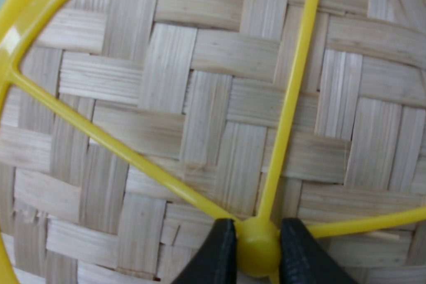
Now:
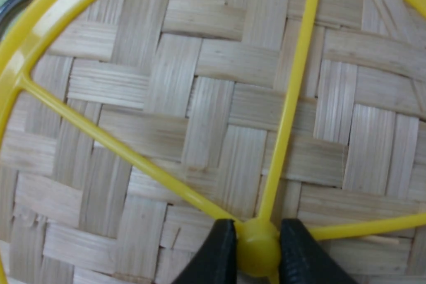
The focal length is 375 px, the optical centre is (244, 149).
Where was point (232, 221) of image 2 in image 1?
on the gripper
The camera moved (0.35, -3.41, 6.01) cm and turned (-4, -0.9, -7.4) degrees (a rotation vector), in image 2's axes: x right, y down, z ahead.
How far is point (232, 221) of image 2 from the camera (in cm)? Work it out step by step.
Match in image 1: it moves with the camera, so can't triangulate
Depth ~ 11.1 cm
